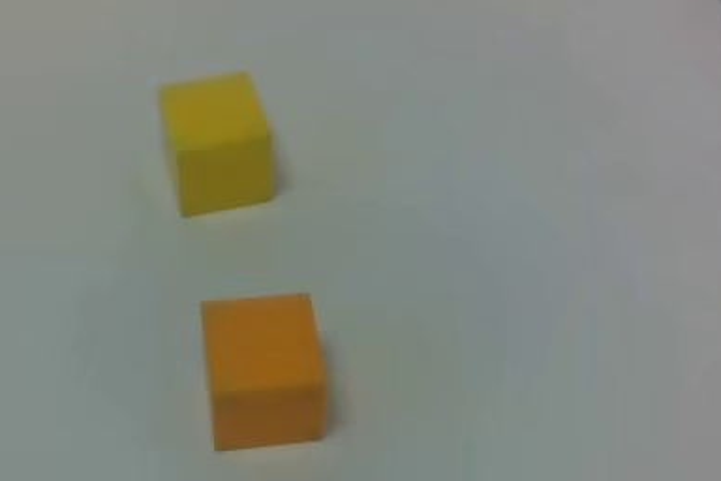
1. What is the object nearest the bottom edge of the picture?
It is an orange cube-shaped block.
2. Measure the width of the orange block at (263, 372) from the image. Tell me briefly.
roughly 4.1 cm
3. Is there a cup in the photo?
No, there is no cup in the photo.
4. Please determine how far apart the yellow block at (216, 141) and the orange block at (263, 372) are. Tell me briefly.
That's roughly 11.7 cm.
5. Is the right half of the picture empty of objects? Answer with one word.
Yes
